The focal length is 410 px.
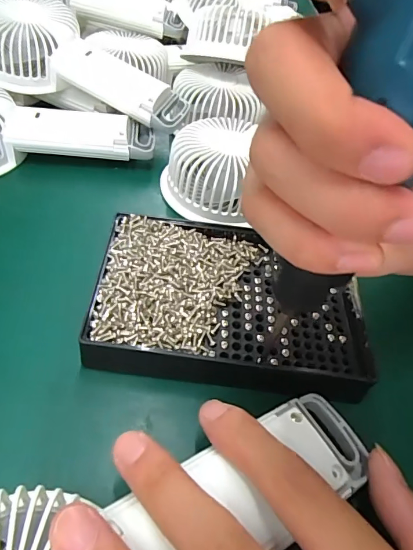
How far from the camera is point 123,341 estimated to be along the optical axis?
0.624ft

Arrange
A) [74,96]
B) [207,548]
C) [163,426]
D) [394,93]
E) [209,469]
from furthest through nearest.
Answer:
[74,96], [163,426], [209,469], [207,548], [394,93]

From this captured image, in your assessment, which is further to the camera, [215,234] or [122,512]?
[215,234]

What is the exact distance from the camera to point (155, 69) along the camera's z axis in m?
0.34

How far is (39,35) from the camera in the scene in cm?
27.9

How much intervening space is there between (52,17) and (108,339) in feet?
0.84

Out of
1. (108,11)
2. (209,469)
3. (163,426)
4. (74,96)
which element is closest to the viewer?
(209,469)

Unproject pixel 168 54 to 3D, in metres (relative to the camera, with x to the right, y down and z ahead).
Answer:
(-0.036, -0.207, 0.363)

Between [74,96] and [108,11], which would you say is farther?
[108,11]

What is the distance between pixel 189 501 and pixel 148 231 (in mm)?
139

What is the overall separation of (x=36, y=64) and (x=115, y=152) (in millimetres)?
93

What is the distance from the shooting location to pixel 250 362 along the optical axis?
0.660 ft

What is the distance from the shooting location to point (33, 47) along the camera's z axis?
0.28m

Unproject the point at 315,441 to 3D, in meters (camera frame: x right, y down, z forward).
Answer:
(0.042, 0.065, 0.170)

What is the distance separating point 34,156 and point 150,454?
23.1 centimetres

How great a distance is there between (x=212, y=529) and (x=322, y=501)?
0.113ft

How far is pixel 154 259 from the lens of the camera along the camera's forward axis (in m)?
0.22

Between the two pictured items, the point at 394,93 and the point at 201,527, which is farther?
the point at 201,527

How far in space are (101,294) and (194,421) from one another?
0.244ft

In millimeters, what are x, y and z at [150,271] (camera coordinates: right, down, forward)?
(-30, -3, 215)

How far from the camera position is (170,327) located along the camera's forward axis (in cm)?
19.9

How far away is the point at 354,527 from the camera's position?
128mm

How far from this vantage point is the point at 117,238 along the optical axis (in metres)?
0.23
